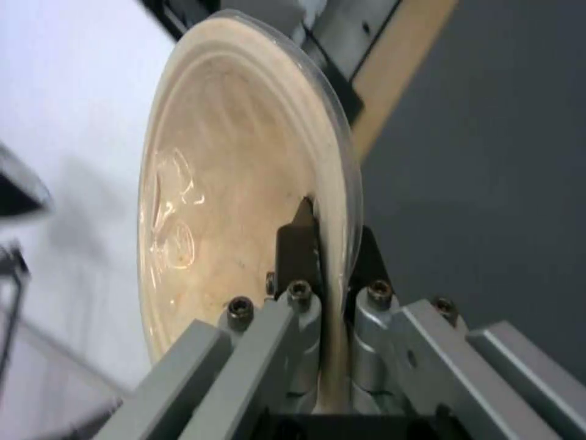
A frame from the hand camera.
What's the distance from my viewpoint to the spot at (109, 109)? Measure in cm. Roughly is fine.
around 59cm

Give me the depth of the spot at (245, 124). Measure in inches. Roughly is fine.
around 7in

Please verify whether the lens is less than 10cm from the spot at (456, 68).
nope

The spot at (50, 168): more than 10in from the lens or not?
yep

